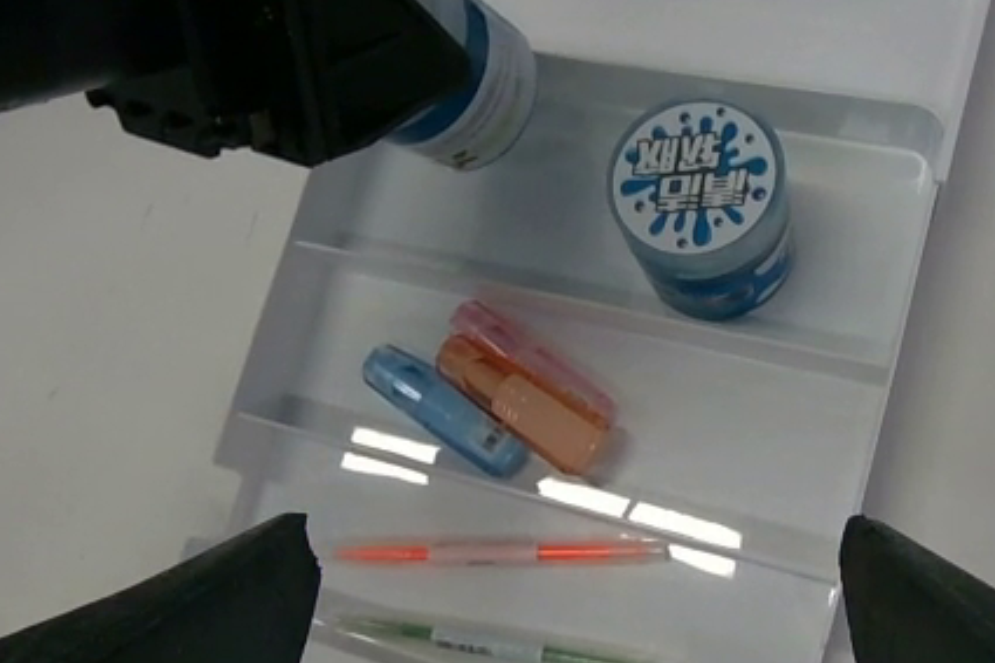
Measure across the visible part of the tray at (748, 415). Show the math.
Real span ≈ 26.6 cm
Edges: (307, 187), (899, 337)
Apparent span = sqrt((899 - 307)^2 + (337 - 187)^2) = 611 px
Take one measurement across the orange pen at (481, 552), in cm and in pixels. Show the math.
Real span ≈ 14.5 cm
Edges: (335, 552), (666, 552)
Apparent span = 666 - 335 = 331 px
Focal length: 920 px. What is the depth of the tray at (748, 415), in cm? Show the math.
Depth = focal length * real span / apparent span = 920 * 26.6 / 611 = 40.1 cm
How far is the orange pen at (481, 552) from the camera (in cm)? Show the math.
Depth = focal length * real span / apparent span = 920 * 14.5 / 331 = 40.3 cm
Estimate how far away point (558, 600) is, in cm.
37.6
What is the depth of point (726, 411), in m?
0.38
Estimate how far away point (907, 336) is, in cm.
36.8
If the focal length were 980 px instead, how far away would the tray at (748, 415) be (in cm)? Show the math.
Depth = focal length * real span / apparent span = 980 * 26.6 / 611 = 42.7 cm
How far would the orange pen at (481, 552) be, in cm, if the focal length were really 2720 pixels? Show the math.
Depth = focal length * real span / apparent span = 2720 * 14.5 / 331 = 119.2 cm
